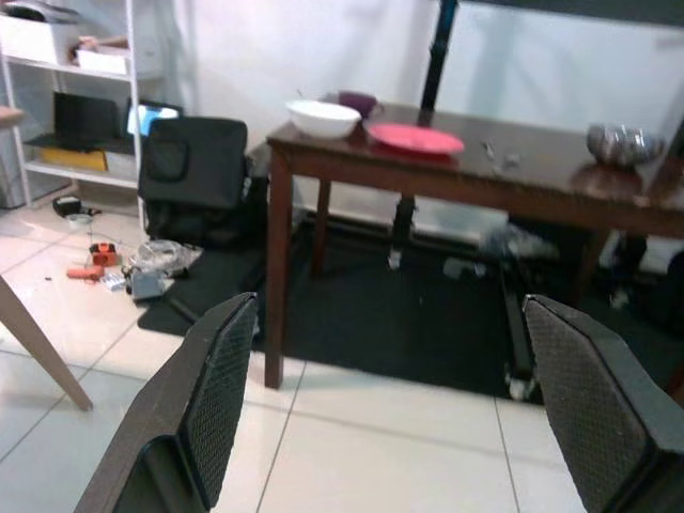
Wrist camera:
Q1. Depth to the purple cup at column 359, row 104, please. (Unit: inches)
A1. Close to 38.0 in.

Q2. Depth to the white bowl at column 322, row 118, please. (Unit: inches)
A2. Close to 32.9 in.

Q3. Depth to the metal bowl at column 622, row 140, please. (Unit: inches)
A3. Close to 35.2 in.

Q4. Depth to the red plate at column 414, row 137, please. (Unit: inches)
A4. Close to 36.8 in.

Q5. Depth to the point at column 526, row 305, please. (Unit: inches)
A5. Close to 4.3 in.

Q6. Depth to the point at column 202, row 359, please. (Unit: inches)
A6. Close to 3.2 in.

